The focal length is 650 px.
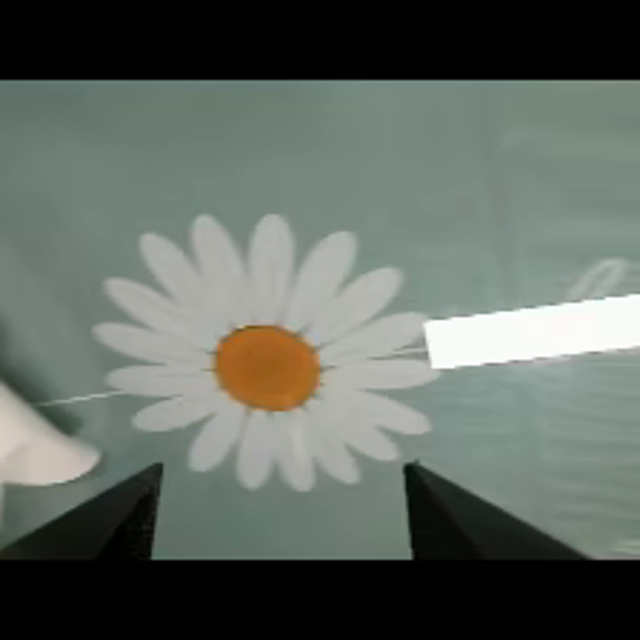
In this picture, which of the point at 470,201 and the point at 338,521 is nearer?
the point at 470,201

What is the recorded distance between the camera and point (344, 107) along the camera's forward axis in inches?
7.56

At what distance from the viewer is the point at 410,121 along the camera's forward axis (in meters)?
0.19

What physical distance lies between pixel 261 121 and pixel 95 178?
55 millimetres

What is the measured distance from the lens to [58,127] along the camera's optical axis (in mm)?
196

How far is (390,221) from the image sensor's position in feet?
0.69

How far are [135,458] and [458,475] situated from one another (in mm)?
134

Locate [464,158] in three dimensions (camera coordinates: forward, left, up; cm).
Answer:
(20.0, -5.7, 6.0)

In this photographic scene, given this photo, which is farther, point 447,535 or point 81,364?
point 81,364

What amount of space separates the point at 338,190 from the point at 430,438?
0.356 ft

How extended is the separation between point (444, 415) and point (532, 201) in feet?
0.28

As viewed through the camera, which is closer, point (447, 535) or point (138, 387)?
point (447, 535)

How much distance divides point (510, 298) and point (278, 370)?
0.279ft

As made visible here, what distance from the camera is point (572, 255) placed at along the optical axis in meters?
0.21

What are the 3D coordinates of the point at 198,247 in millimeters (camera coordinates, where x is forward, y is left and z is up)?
(217, 26, 36)

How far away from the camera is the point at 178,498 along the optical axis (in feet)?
0.94

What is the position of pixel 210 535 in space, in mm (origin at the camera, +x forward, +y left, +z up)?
(302, 31, -83)

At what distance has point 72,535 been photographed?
14.1 cm

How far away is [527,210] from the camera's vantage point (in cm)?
20.8

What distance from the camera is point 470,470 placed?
26.8cm
